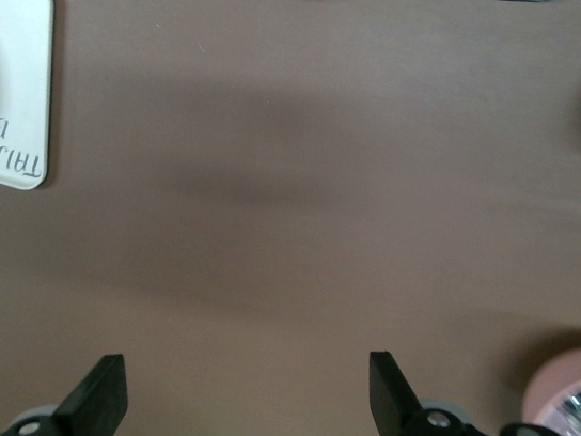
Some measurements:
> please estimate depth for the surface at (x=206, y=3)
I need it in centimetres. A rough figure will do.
44
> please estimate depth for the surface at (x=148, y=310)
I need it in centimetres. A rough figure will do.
58
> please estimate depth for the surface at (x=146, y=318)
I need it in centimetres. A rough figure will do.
59
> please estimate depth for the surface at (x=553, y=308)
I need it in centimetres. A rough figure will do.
49
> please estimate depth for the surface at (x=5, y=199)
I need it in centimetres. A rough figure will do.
55
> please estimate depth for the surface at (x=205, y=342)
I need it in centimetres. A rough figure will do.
58
